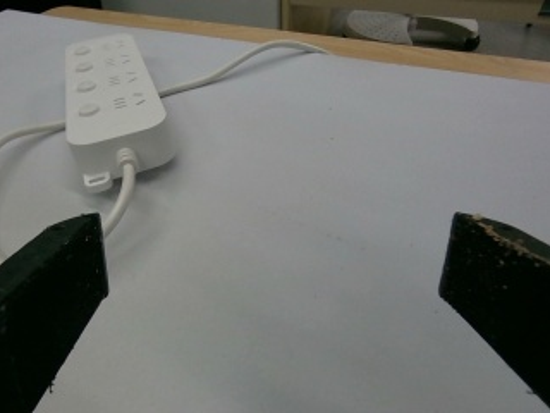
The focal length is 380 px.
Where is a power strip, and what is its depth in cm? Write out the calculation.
Location: (117, 112)
Edge pixels: (65, 125), (157, 91)
Span in the image = √((157 − 65)² + (125 − 91)²) = 98 px
True span ≈ 6.9 cm
Distance from the camera = focal length × true span ÷ span in the image = 380 × 6.9 ÷ 98 = 26.8 cm
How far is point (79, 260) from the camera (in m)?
0.081
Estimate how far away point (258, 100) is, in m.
0.334
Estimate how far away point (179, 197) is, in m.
0.253
